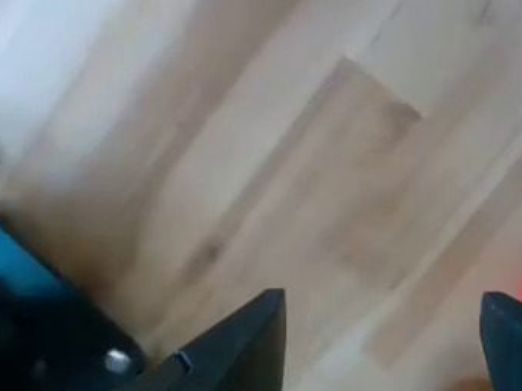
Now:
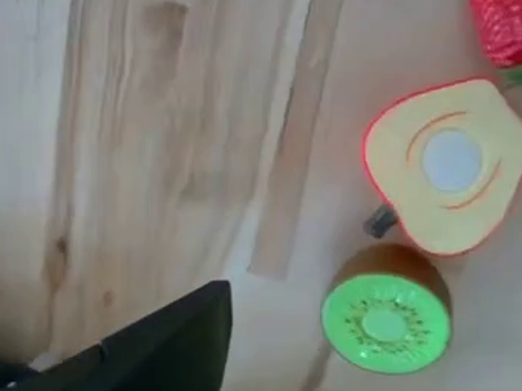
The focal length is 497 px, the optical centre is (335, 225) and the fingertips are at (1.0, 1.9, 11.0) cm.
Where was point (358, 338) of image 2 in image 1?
out of view
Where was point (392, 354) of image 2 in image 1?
out of view
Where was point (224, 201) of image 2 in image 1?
[372, 279]
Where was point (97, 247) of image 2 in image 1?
[244, 264]
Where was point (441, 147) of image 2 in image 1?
out of view
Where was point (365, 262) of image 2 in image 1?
out of view
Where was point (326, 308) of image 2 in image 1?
out of view
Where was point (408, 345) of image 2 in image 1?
out of view
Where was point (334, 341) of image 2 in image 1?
out of view
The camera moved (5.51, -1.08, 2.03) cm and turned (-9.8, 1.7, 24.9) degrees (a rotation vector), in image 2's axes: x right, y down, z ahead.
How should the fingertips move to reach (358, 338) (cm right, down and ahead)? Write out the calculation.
Same point in image 1: out of view, so can't triangulate
Depth ≈ 18.6 cm
Right of the camera = (x − centre x) × depth ÷ focal length = (358 − 335) × 18.6 ÷ 497 = 0.9 cm
Down from the camera = (y − centre y) × depth ÷ focal length = (338 − 225) × 18.6 ÷ 497 = 4.2 cm
From the fingertips = (right, down, depth) − fingertips = (0.9, 4.2, 18.6) − (1.0, 1.9, 11.0) = (-0.1, 2.3, 7.6) cm
If I closed now, would that point be between the fingertips? no
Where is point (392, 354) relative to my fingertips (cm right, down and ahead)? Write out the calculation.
Same point in image 1: out of view, so can't triangulate
Depth ≈ 18.6 cm
Right of the camera = (x − centre x) × depth ÷ focal length = (392 − 335) × 18.6 ÷ 497 = 2.1 cm
Down from the camera = (y − centre y) × depth ÷ focal length = (354 − 225) × 18.6 ÷ 497 = 4.8 cm
From the fingertips = (right, down, depth) − fingertips = (2.1, 4.8, 18.6) − (1.0, 1.9, 11.0) = (1.1, 2.9, 7.6) cm
If I closed now, would that point be between the fingertips? no
